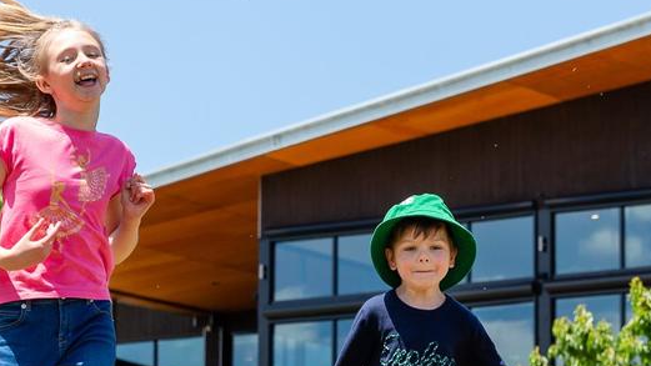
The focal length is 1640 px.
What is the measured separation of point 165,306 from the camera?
41.0 metres

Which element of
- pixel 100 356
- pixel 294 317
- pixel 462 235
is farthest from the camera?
pixel 294 317

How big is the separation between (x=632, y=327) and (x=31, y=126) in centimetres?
1353

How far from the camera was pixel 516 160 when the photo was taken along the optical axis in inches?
1094

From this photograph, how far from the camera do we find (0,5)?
603 cm

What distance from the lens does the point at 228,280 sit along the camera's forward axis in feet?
125

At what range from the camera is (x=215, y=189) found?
102ft

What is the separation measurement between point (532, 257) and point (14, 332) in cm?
2226

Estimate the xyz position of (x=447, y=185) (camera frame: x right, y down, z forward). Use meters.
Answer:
(2.15, 0.04, 28.78)

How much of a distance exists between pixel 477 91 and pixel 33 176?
838 inches

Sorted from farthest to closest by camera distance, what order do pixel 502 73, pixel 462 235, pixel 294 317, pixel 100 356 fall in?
pixel 294 317, pixel 502 73, pixel 462 235, pixel 100 356

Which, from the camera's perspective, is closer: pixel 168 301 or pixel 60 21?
pixel 60 21

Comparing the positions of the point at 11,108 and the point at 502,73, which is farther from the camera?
the point at 502,73

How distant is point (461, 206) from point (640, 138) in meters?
3.56

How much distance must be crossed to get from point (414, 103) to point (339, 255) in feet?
13.6

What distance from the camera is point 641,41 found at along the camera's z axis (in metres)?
24.6

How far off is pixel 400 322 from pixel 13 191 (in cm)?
150

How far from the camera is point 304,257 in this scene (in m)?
30.3

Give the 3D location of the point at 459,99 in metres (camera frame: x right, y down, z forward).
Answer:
(2.18, -1.37, 26.82)

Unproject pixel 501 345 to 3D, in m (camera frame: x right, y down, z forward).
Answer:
(2.92, 2.70, 27.07)

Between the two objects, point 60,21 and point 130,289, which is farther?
point 130,289

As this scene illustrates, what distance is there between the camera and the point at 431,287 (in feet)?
20.2

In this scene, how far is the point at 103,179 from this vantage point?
5460mm
